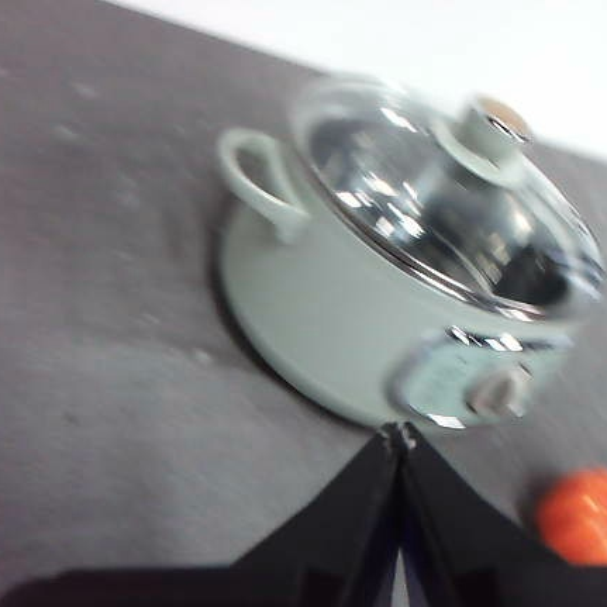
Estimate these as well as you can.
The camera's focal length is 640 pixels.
Query: Considering only horizontal position, should the orange pumpkin be moved right or left to be centred in the frame?
Result: Left
Query: Compared with the orange pumpkin, is the pot at (410, 272) on the right or the left in the picture?
Result: Left
Query: Is the pot at (410, 272) wider than 4.5 inches across? True or false?
Result: True
Query: Using the pot at (410, 272) as the origin, is the orange pumpkin up or down along the image's vertical axis?
Result: Down
